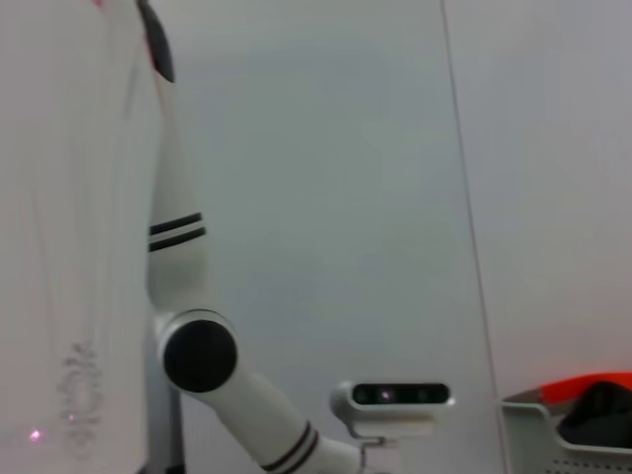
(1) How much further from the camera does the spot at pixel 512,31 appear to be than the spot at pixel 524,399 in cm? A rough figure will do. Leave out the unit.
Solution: 12
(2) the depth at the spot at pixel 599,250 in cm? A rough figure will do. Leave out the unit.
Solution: 81
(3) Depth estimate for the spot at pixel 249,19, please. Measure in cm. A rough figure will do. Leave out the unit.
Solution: 86
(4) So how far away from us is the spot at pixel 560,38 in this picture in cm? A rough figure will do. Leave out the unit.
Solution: 83
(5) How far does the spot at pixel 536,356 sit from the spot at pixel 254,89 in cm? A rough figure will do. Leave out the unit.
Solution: 50
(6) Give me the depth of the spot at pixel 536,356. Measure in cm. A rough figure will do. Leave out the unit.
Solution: 80
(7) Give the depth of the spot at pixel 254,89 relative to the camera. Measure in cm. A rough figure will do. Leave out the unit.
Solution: 84
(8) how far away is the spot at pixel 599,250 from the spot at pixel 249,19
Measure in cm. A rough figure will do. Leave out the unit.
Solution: 54
